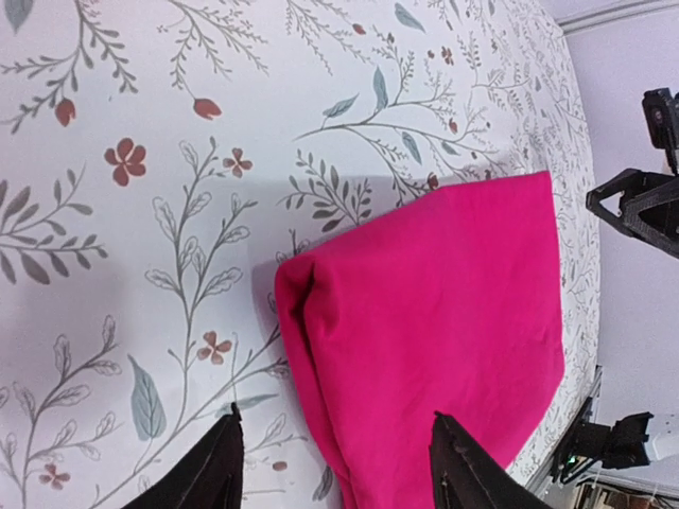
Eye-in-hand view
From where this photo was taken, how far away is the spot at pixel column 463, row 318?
8.0 inches
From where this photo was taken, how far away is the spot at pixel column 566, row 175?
16.2 inches
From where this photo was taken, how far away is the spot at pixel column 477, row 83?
10.5 inches
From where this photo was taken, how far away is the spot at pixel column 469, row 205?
8.7 inches
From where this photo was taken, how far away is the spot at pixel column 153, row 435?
4.6 inches
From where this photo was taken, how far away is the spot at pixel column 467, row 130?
9.9 inches
